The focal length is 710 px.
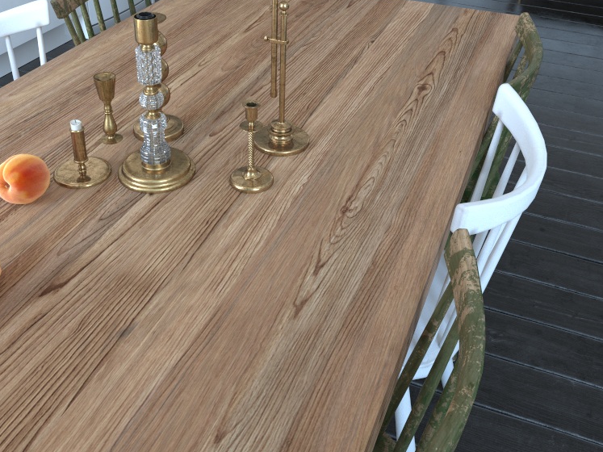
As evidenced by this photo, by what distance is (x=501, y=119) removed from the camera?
1.37 m

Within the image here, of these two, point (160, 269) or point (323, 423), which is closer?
point (323, 423)

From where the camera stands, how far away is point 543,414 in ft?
5.94

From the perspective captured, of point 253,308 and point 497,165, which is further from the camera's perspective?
point 497,165

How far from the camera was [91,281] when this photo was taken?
1078mm

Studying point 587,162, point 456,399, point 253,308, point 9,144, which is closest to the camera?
point 456,399

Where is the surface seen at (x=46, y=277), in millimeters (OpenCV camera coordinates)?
(-377, 74, 1082)

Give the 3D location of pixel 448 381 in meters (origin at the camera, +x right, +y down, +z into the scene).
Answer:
(0.19, 0.20, 0.95)

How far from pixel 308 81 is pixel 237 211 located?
538mm

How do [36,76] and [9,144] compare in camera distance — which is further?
[36,76]

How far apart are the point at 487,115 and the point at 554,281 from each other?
86cm

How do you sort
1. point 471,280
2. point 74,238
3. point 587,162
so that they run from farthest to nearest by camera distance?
point 587,162 → point 74,238 → point 471,280

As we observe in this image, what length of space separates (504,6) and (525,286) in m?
2.57

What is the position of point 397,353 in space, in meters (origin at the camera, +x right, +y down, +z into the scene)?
(0.13, 0.17, 0.98)

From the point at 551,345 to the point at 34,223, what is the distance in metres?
1.41

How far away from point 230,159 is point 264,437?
0.62 metres

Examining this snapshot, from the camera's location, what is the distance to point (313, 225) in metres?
1.20

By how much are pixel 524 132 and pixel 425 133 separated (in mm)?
222

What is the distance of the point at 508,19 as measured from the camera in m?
2.00

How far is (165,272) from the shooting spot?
3.60ft

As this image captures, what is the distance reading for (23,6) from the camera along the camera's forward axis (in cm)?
165

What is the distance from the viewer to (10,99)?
151 centimetres

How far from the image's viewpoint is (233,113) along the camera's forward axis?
1505 mm
